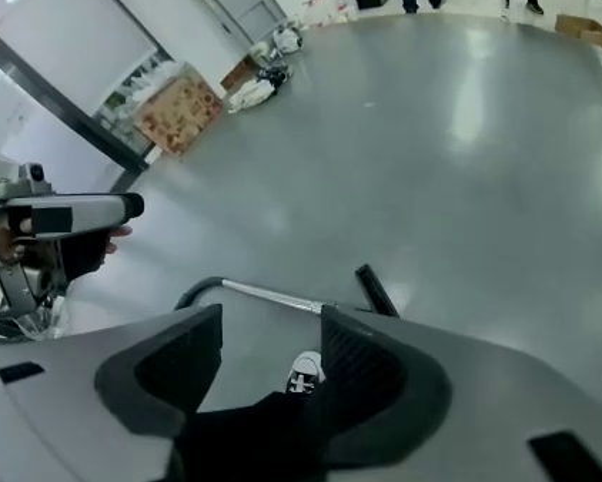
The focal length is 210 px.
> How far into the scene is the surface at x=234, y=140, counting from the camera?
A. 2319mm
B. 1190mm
B
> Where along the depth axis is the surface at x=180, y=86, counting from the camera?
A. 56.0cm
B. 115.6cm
B
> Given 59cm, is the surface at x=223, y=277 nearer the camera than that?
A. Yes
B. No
B
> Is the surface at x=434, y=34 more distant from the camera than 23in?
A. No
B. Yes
B
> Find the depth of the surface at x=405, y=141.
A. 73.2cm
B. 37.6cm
A
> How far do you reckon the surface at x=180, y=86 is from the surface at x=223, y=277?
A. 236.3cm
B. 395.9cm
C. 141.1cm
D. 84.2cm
C
